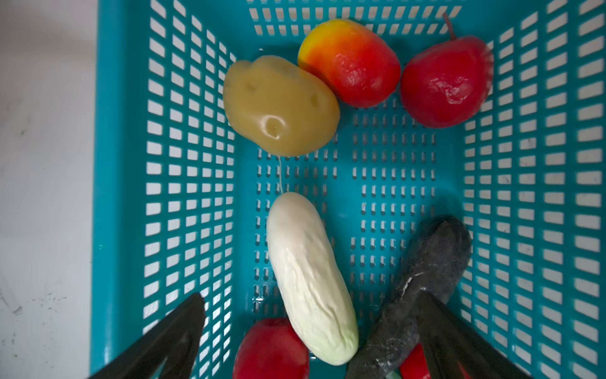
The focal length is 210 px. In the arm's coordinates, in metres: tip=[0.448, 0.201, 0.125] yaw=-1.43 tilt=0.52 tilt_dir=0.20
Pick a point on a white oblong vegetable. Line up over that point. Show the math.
White oblong vegetable: pixel (318, 305)
Spot straight below the gripper: (310, 264)
Offset right in the picture ≈ 0.005 m
Offset up in the picture ≈ -0.027 m
Picture right, in the arm's axes = (cos(yaw), sin(yaw)) = (cos(-1.43), sin(-1.43)) = (0.140, -0.990)
Picture up, in the arm's axes = (-sin(yaw), cos(yaw)) = (0.990, 0.140)
Move = offset right · picture right + offset up · picture up = 0.005 · (0.140, -0.990) + (-0.027) · (0.990, 0.140) = (-0.026, -0.009) m
Target = tip + move = (0.448, 0.201) + (-0.026, -0.009) = (0.422, 0.192) m
Length of the move = √((-0.026)² + (-0.009)²) = 0.028 m
Lined up before the move (within 0.02 m)? 0.028 ≥ 0.02, so no
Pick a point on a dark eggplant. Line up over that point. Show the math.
Dark eggplant: pixel (434, 265)
Spot straight below the gripper: (310, 264)
Offset right in the picture ≈ 0.092 m
Offset up in the picture ≈ -0.003 m
Picture right, in the arm's axes = (cos(yaw), sin(yaw)) = (cos(-1.43), sin(-1.43)) = (0.140, -0.990)
Picture up, in the arm's axes = (-sin(yaw), cos(yaw)) = (0.990, 0.140)
Move = offset right · picture right + offset up · picture up = 0.092 · (0.140, -0.990) + (-0.003) · (0.990, 0.140) = (0.010, -0.091) m
Target = tip + move = (0.448, 0.201) + (0.010, -0.091) = (0.458, 0.110) m
Length of the move = √(0.010² + (-0.091)²) = 0.092 m
Lined up before the move (within 0.02 m)? 0.092 ≥ 0.02, so no
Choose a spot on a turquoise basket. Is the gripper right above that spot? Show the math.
Turquoise basket: pixel (510, 170)
Spot straight below the gripper: (310, 264)
Offset right in the picture ≈ 0.138 m
Offset up in the picture ≈ 0.063 m
Picture right, in the arm's axes = (cos(yaw), sin(yaw)) = (cos(-1.43), sin(-1.43)) = (0.140, -0.990)
Picture up, in the arm's axes = (-sin(yaw), cos(yaw)) = (0.990, 0.140)
Move = offset right · picture right + offset up · picture up = 0.138 · (0.140, -0.990) + 0.063 · (0.990, 0.140) = (0.082, -0.128) m
Target = tip + move = (0.448, 0.201) + (0.082, -0.128) = (0.530, 0.073) m
Length of the move = √(0.082² + (-0.128)²) = 0.152 m
Lined up (within 0.02 m)? 0.152 ≥ 0.02, so no
